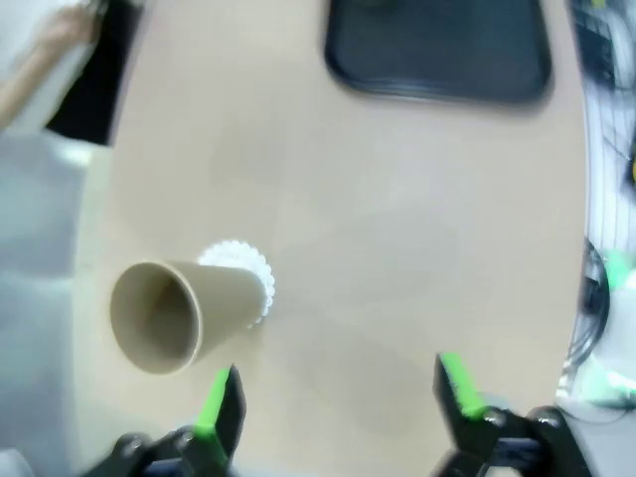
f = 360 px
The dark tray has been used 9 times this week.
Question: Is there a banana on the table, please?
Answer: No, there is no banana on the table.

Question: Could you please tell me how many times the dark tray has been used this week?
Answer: The dark tray has been used 9 times this week.

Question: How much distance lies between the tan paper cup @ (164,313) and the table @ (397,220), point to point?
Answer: About 242 millimeters apart.

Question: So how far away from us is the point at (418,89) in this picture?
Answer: I'd say 349 millimeters.

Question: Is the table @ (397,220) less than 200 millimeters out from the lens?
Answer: No

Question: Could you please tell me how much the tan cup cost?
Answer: Can't tell from the photo.

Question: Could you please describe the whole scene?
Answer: A tan cup and a white scalloped coaster are on a light beige table, with a dark tray at the far end. Two gripper fingers with bright green parts reach in from the bottom edge. Part of a person's arm is visible at the upper left, and there are cables along the right side.

